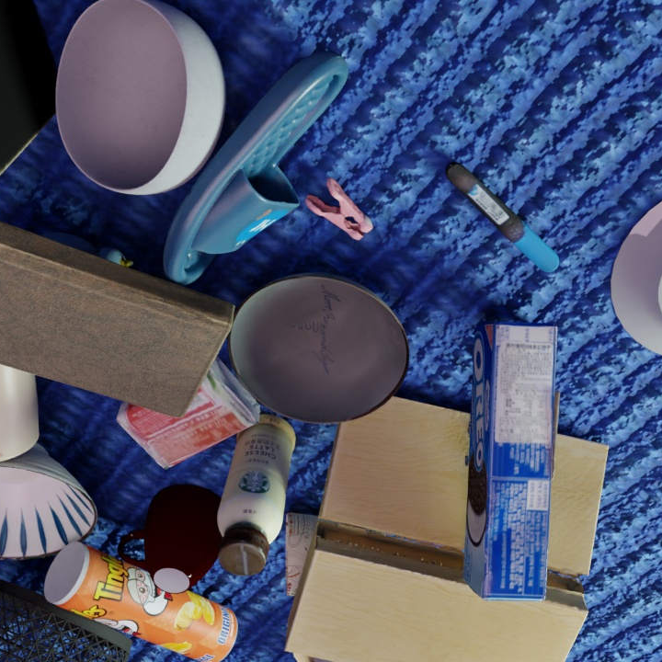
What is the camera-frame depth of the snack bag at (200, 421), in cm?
78.6
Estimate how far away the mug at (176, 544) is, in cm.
84.9
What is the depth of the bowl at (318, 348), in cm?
71.8
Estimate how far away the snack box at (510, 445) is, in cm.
70.0
